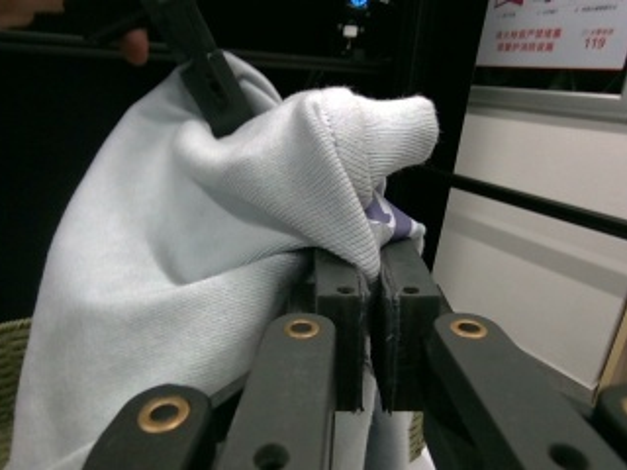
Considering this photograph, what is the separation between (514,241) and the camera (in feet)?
5.07

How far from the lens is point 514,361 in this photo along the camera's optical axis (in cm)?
6.3

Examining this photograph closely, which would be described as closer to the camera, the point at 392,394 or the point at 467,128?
the point at 392,394

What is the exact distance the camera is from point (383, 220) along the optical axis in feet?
0.34

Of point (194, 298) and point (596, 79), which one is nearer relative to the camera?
point (194, 298)

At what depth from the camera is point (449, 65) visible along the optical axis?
1402mm

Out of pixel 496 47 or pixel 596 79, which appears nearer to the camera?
pixel 596 79

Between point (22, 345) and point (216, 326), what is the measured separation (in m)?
0.44

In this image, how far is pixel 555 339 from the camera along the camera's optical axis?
1471 millimetres

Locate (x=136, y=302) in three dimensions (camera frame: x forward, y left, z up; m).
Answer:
(0.096, 0.040, -0.015)

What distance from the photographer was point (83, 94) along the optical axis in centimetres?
78.1

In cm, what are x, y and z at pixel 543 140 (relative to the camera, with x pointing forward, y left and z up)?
(140.3, -77.1, 31.8)

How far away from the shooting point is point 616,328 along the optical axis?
1323 mm

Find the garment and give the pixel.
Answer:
(202,255)

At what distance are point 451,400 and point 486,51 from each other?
1.70 m

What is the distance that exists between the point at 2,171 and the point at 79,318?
83.1 cm

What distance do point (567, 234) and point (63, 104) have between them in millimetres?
1455

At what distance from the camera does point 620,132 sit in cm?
122.4
